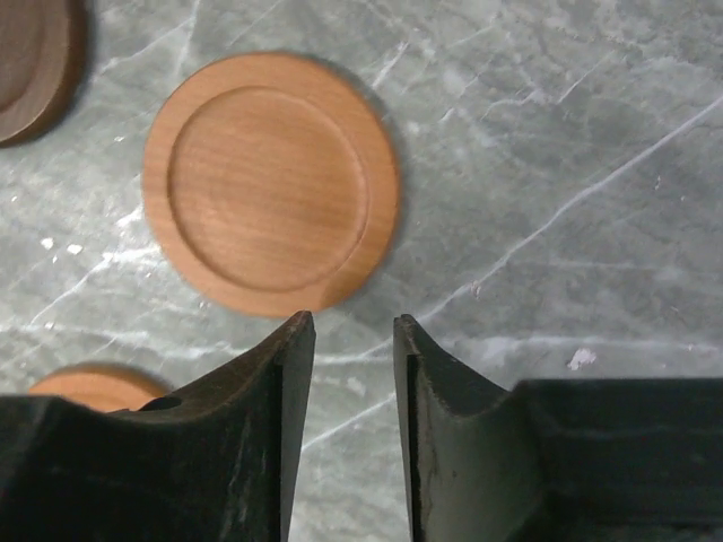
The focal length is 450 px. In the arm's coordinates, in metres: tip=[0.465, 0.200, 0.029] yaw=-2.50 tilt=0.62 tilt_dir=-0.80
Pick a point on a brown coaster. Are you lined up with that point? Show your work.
Brown coaster: pixel (43, 34)
Spot straight below the gripper: (366, 301)
Gap right in the picture ≈ -0.104 m
Gap up in the picture ≈ 0.091 m
Picture right, in the arm's axes = (cos(yaw), sin(yaw)) = (cos(-2.50), sin(-2.50)) = (-0.801, -0.598)
Picture up, in the arm's axes = (-sin(yaw), cos(yaw)) = (0.598, -0.801)
Move = gap right × picture right + gap up × picture up = -0.104 × (-0.801, -0.598) + 0.091 × (0.598, -0.801) = (0.138, -0.011) m
Target = tip + move = (0.465, 0.200) + (0.138, -0.011) = (0.603, 0.189) m
Length of the move = √(0.138² + (-0.011)²) = 0.138 m
Lined up (within 0.02 m)? 0.138 ≥ 0.02, so no
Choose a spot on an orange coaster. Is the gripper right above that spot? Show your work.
Orange coaster: pixel (272, 174)
Spot straight below the gripper: (366, 301)
Gap right in the picture ≈ -0.031 m
Gap up in the picture ≈ 0.047 m
Picture right, in the arm's axes = (cos(yaw), sin(yaw)) = (cos(-2.50), sin(-2.50)) = (-0.801, -0.598)
Picture up, in the arm's axes = (-sin(yaw), cos(yaw)) = (0.598, -0.801)
Move = gap right × picture right + gap up × picture up = -0.031 × (-0.801, -0.598) + 0.047 × (0.598, -0.801) = (0.053, -0.019) m
Target = tip + move = (0.465, 0.200) + (0.053, -0.019) = (0.518, 0.181) m
Length of the move = √(0.053² + (-0.019)²) = 0.056 m
Lined up (within 0.02 m)? 0.056 ≥ 0.02, so no
